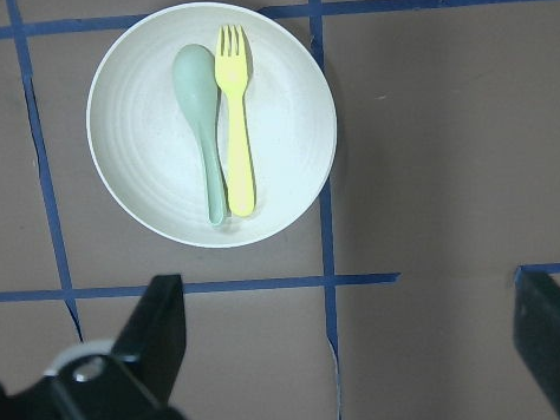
Tell me if the plate would slide into a 30 cm opening without touching the sides. Reply YES or NO.
YES.
I want to know how far the plate is from the camera.
46.0 cm.
